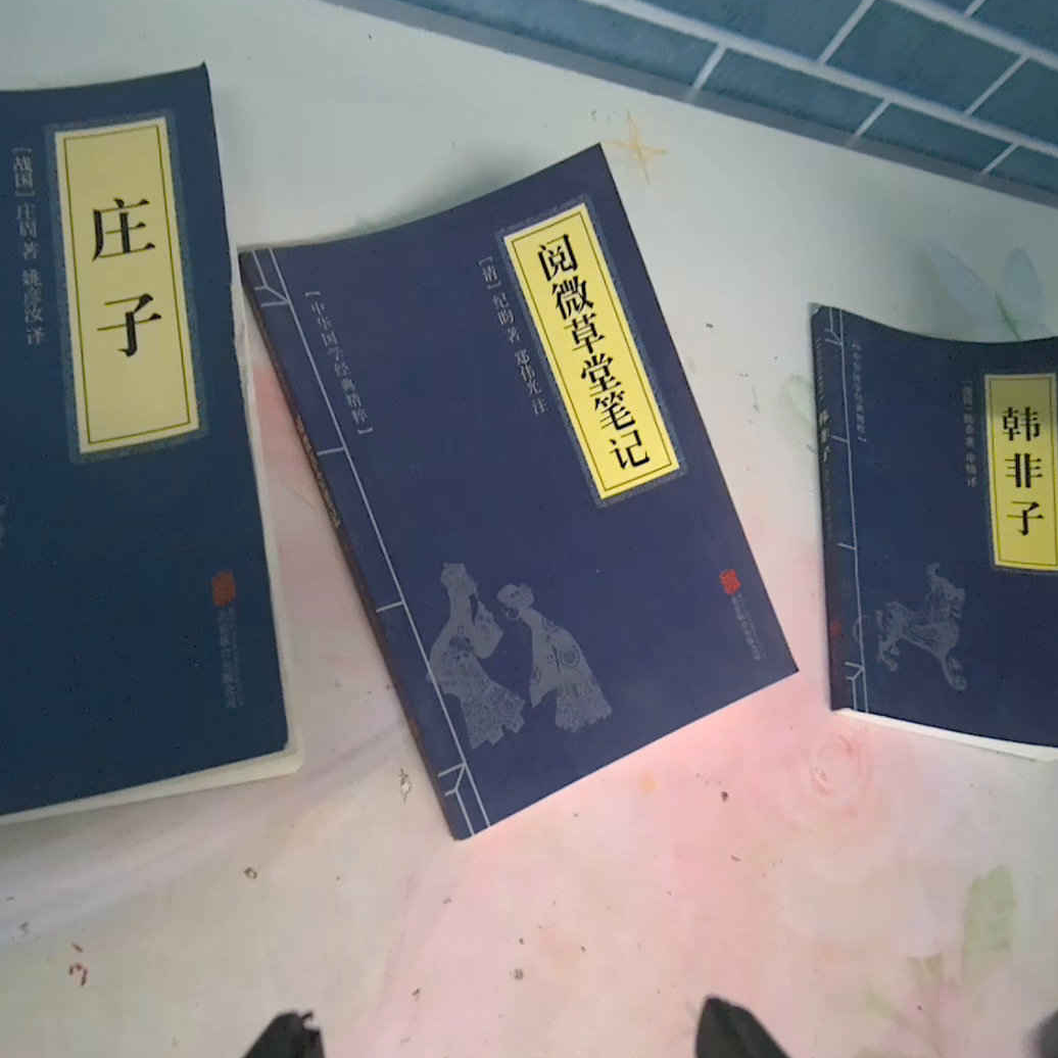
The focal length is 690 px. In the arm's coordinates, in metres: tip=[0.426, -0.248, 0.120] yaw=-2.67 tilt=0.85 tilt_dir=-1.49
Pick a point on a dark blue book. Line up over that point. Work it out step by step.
Dark blue book: pixel (963, 595)
Going straight down, the gripper lands at: (358, 941)
Offset right in the picture ~ 0.250 m
Offset up in the picture ~ 0.120 m
Picture right, in the arm's axes = (cos(yaw), sin(yaw)) = (cos(-2.67), sin(-2.67)) = (-0.891, -0.454)
Picture up, in the arm's axes = (-sin(yaw), cos(yaw)) = (0.454, -0.891)
Move = offset right * picture right + offset up * picture up = 0.250 * (-0.891, -0.454) + 0.120 * (0.454, -0.891) = (-0.168, -0.220) m
New position = tip + move = (0.426, -0.248) + (-0.168, -0.220) = (0.258, -0.468) m
Length of the move = sqrt((-0.168)**2 + (-0.220)**2) = 0.277 m
Lined up before the move (within 0.02 m)? 0.277 >= 0.02, so no
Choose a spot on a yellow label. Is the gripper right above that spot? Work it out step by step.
Yellow label: pixel (562, 272)
Going straight down, the gripper lands at: (358, 941)
Offset right in the picture ~ 0.049 m
Offset up in the picture ~ 0.196 m
Picture right, in the arm's axes = (cos(yaw), sin(yaw)) = (cos(-2.67), sin(-2.67)) = (-0.891, -0.454)
Picture up, in the arm's axes = (-sin(yaw), cos(yaw)) = (0.454, -0.891)
Move = offset right * picture right + offset up * picture up = 0.049 * (-0.891, -0.454) + 0.196 * (0.454, -0.891) = (0.045, -0.197) m
New position = tip + move = (0.426, -0.248) + (0.045, -0.197) = (0.471, -0.445) m
Length of the move = sqrt(0.045**2 + (-0.197)**2) = 0.202 m
Lined up (within 0.02 m)? 0.202 >= 0.02, so no
